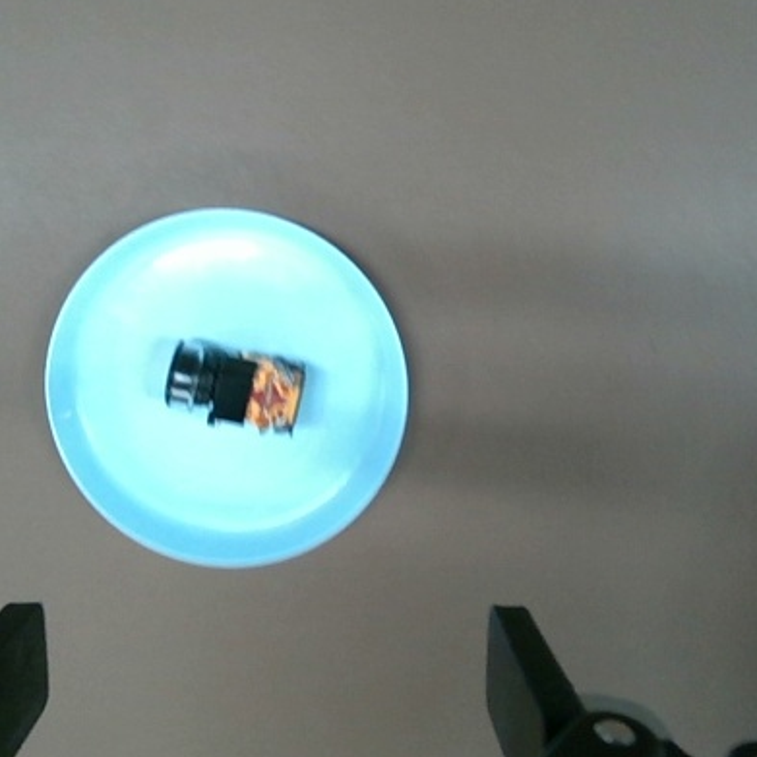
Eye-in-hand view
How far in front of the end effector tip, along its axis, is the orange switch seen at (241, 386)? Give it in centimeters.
20.8 centimeters
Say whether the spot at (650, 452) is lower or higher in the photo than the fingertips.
Higher
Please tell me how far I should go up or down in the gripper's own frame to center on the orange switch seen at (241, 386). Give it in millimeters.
Up by 33 millimeters
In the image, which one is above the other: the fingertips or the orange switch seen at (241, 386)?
The orange switch seen at (241, 386)
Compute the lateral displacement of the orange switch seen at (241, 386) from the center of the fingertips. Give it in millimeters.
Left by 26 millimeters
